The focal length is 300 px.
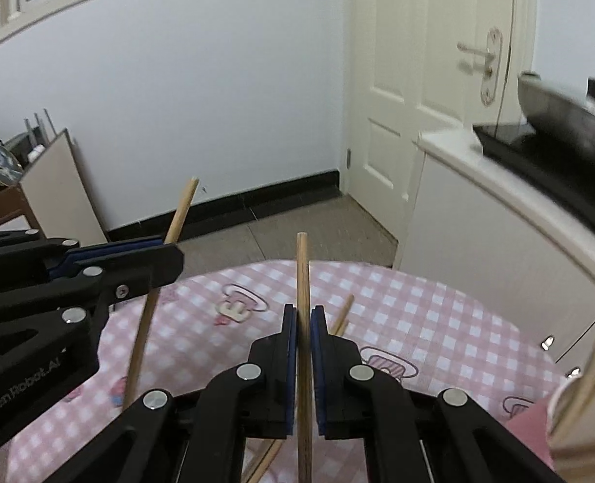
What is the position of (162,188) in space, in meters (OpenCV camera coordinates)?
(-0.676, -0.265, 1.391)

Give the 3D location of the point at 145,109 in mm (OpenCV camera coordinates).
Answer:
(-678, -587, 1129)

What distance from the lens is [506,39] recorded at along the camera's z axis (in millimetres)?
546

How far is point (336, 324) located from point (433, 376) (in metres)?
0.100

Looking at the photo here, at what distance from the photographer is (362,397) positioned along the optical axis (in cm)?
7.2

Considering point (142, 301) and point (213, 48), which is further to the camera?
point (213, 48)

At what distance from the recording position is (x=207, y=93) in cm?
120.6

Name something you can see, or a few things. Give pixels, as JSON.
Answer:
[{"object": "cup", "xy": [588, 429]}]

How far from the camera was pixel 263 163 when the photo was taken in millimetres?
1532

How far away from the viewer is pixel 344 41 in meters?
1.242

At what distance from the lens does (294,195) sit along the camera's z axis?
1.711 metres

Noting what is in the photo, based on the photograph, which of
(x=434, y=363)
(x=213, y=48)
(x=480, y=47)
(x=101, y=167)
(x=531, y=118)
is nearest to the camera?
(x=434, y=363)

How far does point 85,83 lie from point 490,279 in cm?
152.2

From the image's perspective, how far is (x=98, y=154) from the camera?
3.741 ft

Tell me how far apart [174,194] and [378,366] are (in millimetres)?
1431

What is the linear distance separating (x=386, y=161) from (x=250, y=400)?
1373 mm

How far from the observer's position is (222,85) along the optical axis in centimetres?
120.6

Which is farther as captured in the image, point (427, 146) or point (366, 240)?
point (366, 240)
